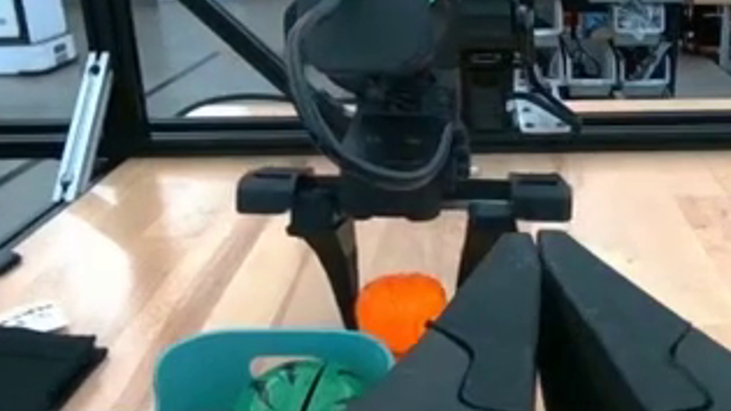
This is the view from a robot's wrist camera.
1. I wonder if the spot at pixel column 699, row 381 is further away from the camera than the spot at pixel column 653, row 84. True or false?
false
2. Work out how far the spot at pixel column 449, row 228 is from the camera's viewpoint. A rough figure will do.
23 inches
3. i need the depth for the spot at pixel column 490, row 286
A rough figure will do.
3 inches
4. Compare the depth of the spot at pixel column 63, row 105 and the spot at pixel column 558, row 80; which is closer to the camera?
the spot at pixel column 558, row 80
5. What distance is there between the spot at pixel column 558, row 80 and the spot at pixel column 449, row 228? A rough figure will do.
73 inches
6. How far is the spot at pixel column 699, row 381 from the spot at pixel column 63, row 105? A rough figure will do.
161 inches
